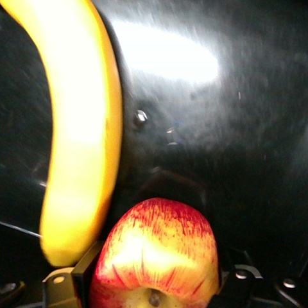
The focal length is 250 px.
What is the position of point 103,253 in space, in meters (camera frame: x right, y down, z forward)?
(-0.025, 0.049, 0.125)

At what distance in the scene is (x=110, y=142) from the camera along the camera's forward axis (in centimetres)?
14.2

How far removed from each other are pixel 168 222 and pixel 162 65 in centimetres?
9.9

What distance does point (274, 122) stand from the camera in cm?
15.9

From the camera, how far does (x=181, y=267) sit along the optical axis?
0.106 m

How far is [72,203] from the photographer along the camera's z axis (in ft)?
0.482

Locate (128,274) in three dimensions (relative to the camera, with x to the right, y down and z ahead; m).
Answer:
(-0.011, 0.052, 0.108)

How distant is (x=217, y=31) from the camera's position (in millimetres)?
154

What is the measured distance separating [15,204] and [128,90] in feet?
0.390

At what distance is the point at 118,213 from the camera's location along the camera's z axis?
0.183 metres

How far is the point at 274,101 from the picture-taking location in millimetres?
156

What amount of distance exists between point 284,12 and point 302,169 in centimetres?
10.2

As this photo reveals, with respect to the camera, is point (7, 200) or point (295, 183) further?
point (7, 200)

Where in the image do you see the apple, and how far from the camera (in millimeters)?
[155,256], 108 millimeters

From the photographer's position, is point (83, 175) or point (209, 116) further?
point (209, 116)

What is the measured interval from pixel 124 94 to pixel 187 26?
5.9 centimetres

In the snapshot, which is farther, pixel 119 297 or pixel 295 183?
pixel 295 183

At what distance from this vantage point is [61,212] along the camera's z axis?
14.9cm
